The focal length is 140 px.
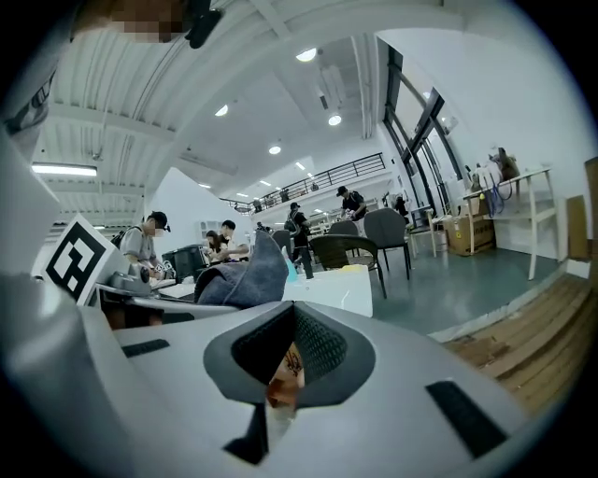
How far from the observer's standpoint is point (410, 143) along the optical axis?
2901 millimetres

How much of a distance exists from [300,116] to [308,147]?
1622mm

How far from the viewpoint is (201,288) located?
5.17 inches

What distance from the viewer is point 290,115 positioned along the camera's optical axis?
150.09 inches

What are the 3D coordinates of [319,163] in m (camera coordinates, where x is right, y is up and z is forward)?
(0.998, 3.162, 5.900)

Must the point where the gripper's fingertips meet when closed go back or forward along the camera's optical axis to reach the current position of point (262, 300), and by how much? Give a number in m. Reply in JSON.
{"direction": "forward", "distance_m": 0.021}

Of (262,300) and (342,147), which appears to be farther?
(342,147)

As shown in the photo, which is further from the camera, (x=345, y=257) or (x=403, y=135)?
(x=403, y=135)

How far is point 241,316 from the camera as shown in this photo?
76 millimetres

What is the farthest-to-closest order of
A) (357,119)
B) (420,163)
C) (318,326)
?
1. (357,119)
2. (420,163)
3. (318,326)

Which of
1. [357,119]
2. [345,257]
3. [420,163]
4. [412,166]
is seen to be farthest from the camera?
[357,119]

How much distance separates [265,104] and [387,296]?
5.19 meters

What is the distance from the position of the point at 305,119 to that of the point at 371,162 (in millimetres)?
3115

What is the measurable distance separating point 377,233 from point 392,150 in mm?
4645

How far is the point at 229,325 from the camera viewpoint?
6.5 centimetres

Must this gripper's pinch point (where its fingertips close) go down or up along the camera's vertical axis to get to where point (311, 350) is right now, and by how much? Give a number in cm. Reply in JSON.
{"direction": "down", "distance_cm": 2.6}

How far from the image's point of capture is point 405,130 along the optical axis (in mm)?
2981

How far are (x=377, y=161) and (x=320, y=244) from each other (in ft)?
19.36

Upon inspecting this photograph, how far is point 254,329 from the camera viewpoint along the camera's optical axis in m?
0.07

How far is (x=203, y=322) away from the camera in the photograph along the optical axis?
63 millimetres

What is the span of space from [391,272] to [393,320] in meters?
1.01

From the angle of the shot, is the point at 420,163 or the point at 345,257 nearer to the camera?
the point at 345,257

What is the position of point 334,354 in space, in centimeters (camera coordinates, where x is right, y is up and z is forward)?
(2.0, -6.5, 6.1)

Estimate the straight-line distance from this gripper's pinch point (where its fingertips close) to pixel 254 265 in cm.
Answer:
5.8

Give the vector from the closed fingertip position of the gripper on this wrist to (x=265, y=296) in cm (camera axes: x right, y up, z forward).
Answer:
(-2.4, -1.0, 2.7)

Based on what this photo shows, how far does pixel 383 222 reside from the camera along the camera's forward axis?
1.29 m

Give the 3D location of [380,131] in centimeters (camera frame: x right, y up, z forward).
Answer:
(311.5, 383.4, 408.5)
